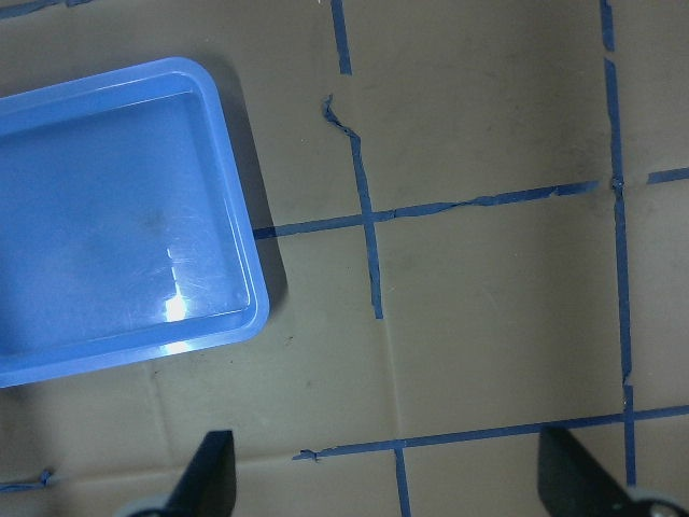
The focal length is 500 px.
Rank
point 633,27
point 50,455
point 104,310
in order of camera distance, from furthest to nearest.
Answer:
point 50,455, point 104,310, point 633,27

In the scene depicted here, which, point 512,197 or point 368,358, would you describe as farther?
point 368,358

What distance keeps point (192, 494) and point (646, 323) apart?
50.2 cm

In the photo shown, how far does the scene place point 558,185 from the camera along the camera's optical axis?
470 millimetres

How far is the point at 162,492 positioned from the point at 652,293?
54.8cm

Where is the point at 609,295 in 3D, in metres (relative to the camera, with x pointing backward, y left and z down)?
(-0.487, -0.256, 0.036)

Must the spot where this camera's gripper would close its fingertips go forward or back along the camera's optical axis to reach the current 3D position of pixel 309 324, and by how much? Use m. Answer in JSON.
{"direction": "forward", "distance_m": 0.343}

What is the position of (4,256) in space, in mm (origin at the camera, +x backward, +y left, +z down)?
(-502, 344, -2)

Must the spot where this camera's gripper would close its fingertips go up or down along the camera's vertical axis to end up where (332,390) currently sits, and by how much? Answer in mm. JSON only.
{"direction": "down", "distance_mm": 78}

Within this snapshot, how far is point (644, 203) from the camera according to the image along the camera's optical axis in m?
0.470

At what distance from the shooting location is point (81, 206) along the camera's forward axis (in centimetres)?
49.0

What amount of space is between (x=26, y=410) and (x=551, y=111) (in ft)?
2.008

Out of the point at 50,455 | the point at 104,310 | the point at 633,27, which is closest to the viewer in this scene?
the point at 633,27

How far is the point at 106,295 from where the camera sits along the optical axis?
505 millimetres

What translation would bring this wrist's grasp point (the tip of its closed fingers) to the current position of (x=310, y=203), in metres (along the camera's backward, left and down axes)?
(-0.322, 0.047, -0.111)

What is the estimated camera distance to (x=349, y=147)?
1.545 ft

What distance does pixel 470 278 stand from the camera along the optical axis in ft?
1.604

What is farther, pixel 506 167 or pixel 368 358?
pixel 368 358

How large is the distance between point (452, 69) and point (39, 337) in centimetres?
48.9

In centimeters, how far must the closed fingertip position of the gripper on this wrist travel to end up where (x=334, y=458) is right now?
40.0

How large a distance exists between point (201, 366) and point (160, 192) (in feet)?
0.593

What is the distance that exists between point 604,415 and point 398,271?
25.8cm

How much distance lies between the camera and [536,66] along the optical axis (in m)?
0.452

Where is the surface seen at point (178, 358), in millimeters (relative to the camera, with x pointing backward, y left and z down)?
(-515, 173, 102)

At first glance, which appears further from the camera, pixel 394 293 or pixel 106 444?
pixel 106 444

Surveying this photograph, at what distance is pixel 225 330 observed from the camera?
0.481 meters

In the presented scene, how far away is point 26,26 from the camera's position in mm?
463
